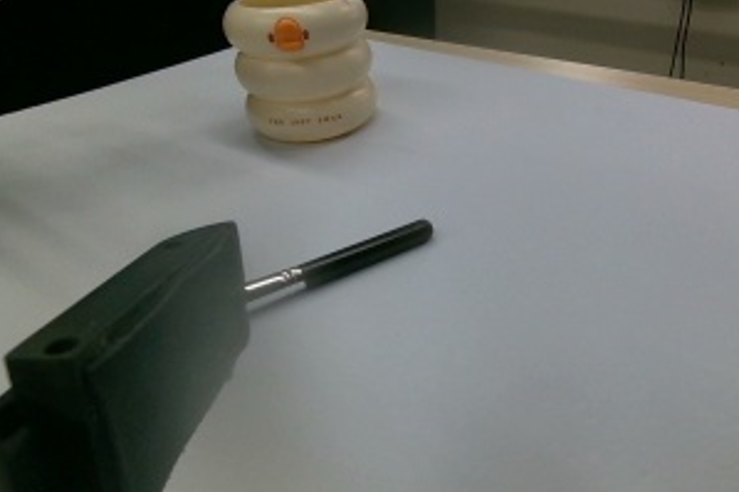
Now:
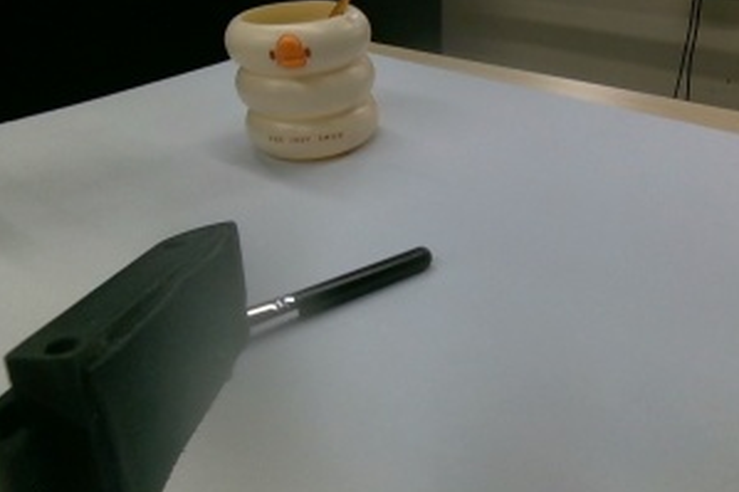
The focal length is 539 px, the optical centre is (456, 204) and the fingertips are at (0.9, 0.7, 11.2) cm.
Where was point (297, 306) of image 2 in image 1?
[304, 278]
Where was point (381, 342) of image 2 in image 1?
[386, 310]
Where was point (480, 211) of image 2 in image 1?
[479, 186]
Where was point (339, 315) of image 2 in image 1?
[345, 286]
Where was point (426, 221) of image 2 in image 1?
[426, 196]
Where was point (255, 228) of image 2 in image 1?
[257, 210]
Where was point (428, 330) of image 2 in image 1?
[432, 298]
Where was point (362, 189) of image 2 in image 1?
[362, 168]
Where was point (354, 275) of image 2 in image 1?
[357, 248]
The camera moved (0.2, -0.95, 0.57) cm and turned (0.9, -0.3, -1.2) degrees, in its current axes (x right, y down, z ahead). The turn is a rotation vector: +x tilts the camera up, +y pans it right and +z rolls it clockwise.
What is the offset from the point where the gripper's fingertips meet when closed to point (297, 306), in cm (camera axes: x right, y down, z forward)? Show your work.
In image 1: (304, 278)
Lens distortion: small
Corrected for the turn = (304, 278) rotated by (-0.9, 0.3, 1.2) degrees = (305, 283)
Parallax in y = 283 - 306 = -23 px
Pixels from centre = 283 - 204 = 79 px
Depth = (focal length * move down - pixels from centre * move ahead) / parallax = (539 * (-0.95) - 79 * 0.57) / (-23) = (-512.05 - 45.03) / (-23) = -557.08 / (-23) = 24.2 cm
Right of the camera = (x - centre x) * depth / focal length = (297 - 456) * 24.2 / 539 = -7.1 cm
Down from the camera = (y - centre y) * depth / focal length = (306 - 204) * 24.2 / 539 = 4.6 cm
From the fingertips = (right, down, depth) - fingertips = (-7.1, 4.6, 24.2) - (0.9, 0.7, 11.2) = (-8.0, 3.9, 13.0) cm
Would the fingertips close on that exact spot? no
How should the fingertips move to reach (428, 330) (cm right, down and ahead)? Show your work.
In image 1: (432, 298)
Lens distortion: small
Corrected for the turn = (432, 298) rotated by (-0.9, 0.3, 1.2) degrees = (433, 306)
Parallax in y = 306 - 330 = -24 px
Pixels from centre = 306 - 204 = 102 px
Depth = (focal length * move down - pixels from centre * move ahead) / parallax = (539 * (-0.95) - 102 * 0.57) / (-24) = (-512.05 - 58.14) / (-24) = -570.19 / (-24) = 23.8 cm
Right of the camera = (x - centre x) * depth / focal length = (428 - 456) * 23.8 / 539 = -1.2 cm
Down from the camera = (y - centre y) * depth / focal length = (330 - 204) * 23.8 / 539 = 5.6 cm
From the fingertips = (right, down, depth) - fingertips = (-1.2, 5.6, 23.8) - (0.9, 0.7, 11.2) = (-2.1, 4.9, 12.6) cm
Would the fingertips close on that exact spot? no
